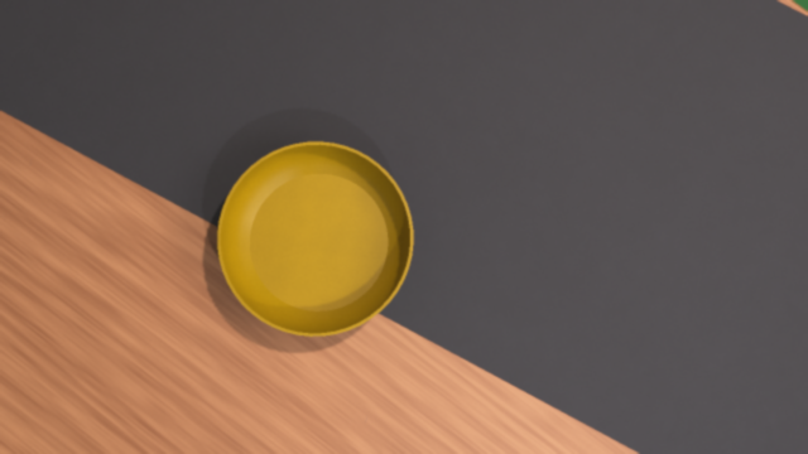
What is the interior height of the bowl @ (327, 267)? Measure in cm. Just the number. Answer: 2.0
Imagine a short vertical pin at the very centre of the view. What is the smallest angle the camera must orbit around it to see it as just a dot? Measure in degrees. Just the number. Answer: 6
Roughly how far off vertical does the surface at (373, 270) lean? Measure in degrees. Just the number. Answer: 89
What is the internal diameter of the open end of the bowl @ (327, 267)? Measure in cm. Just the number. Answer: 8.8
